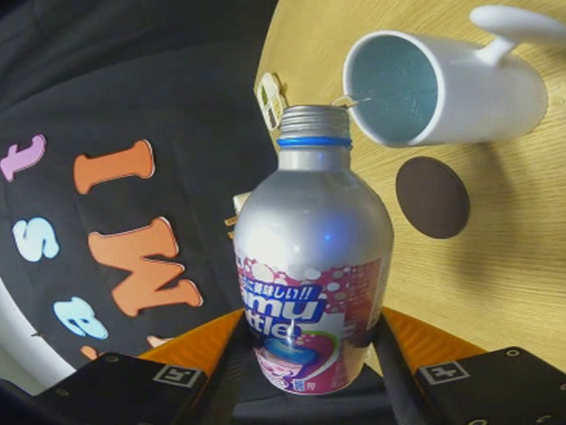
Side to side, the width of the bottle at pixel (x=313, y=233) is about six centimetres.
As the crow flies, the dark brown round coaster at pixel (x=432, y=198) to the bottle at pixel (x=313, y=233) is fifteen centimetres.
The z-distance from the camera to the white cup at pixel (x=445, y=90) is eight centimetres.
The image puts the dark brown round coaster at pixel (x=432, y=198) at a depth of twenty centimetres.
